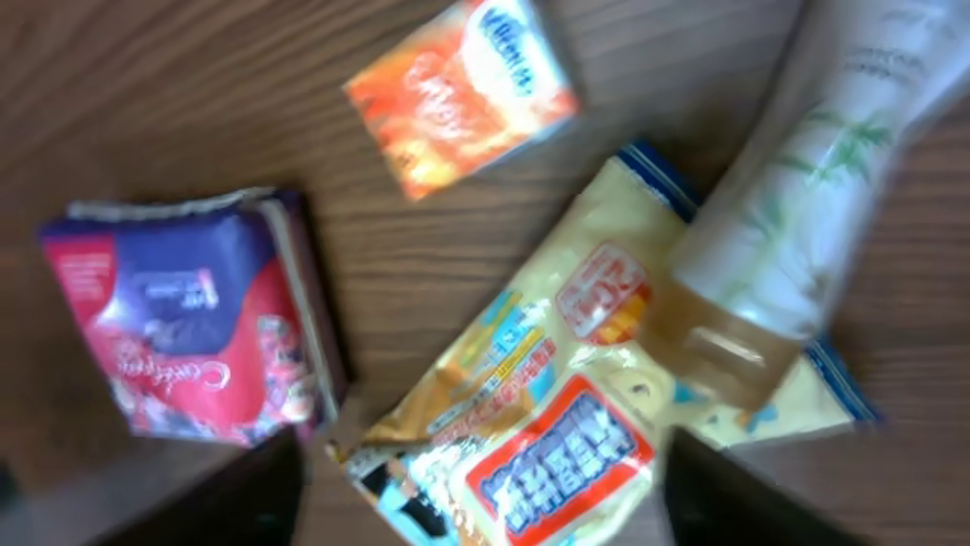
Which side edge of the image does the tube fail to be nearer to than the snack pouch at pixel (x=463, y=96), right or left? Answer in JSON.
=> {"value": "left"}
Which fits the blank to make this true, farther from or closer to: 'the snack pouch is ___ the camera than the tube'? Answer in JSON.
=> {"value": "farther from"}
Moving the center of a region of interest from the snack pouch over to the tube, is the horizontal move to the left or right? Answer in JSON.
=> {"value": "right"}
